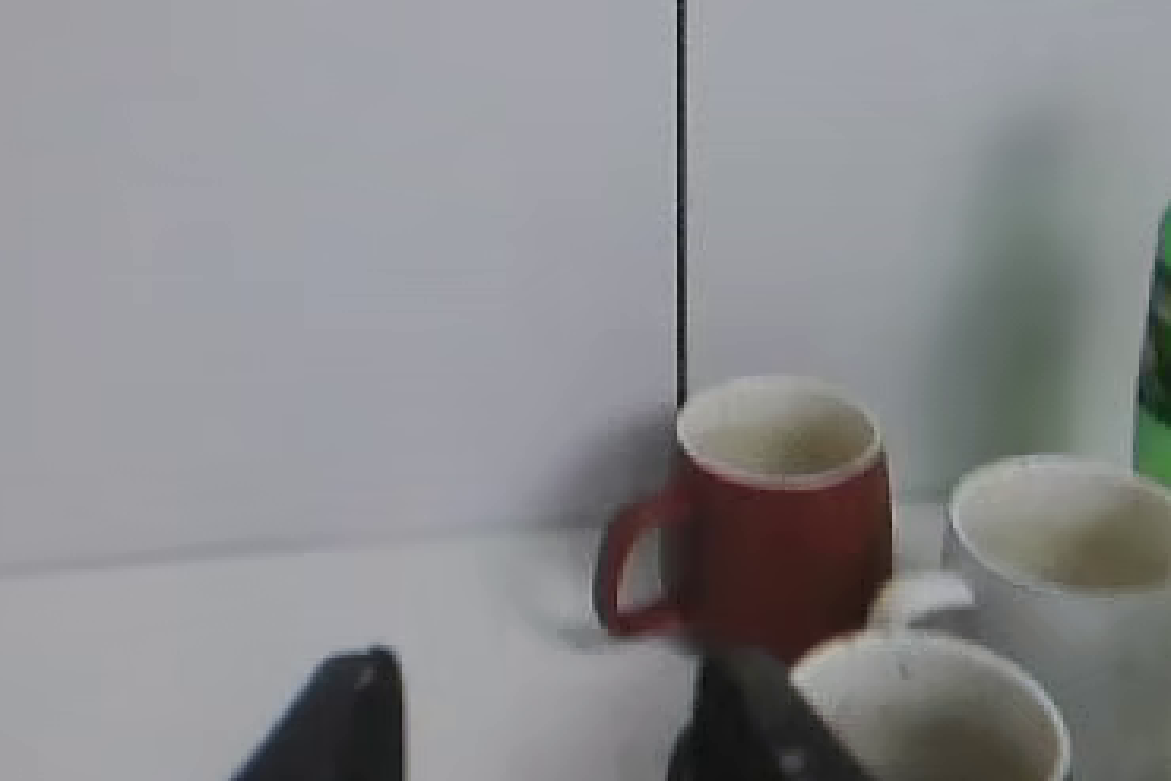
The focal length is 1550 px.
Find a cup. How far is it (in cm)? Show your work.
Pixel: (770, 513)
Edges: (651, 497), (889, 533)
Span in the image = √((889 - 651)² + (533 - 497)²) = 241 px
True span ≈ 9.1 cm
Distance from the camera = focal length × true span / span in the image = 1550 × 9.1 / 241 = 58.5 cm
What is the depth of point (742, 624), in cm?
59.1
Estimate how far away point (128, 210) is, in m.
0.61
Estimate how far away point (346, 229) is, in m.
0.62
